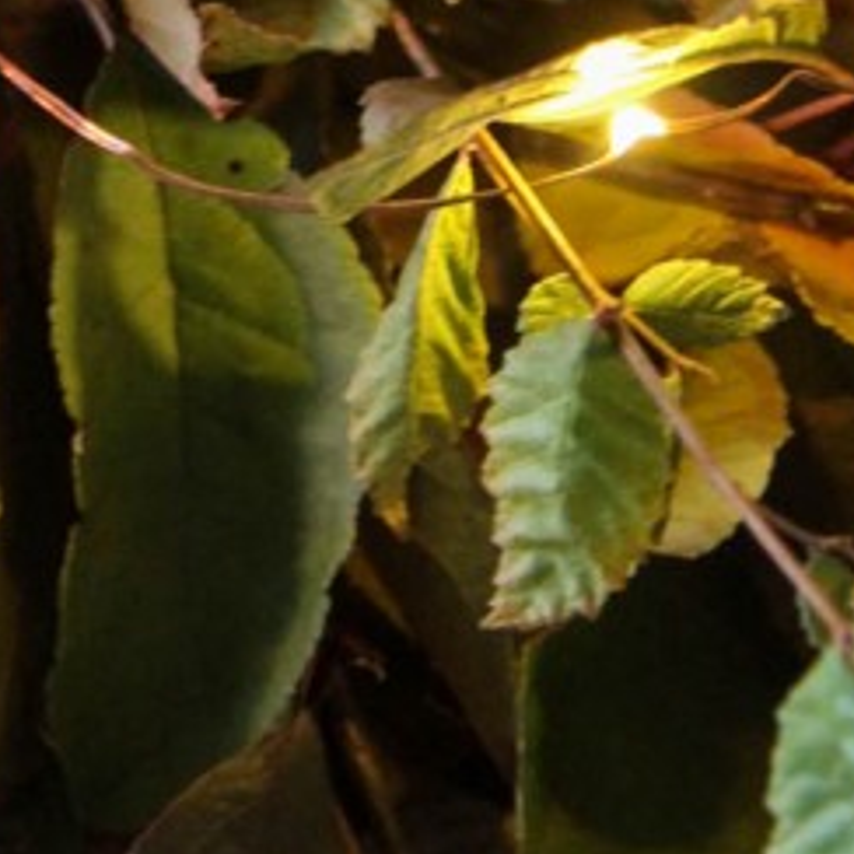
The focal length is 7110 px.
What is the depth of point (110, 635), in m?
0.67
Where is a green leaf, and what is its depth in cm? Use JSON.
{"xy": [187, 449], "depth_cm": 67.2}
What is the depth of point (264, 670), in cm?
66.4
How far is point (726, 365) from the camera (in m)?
0.65
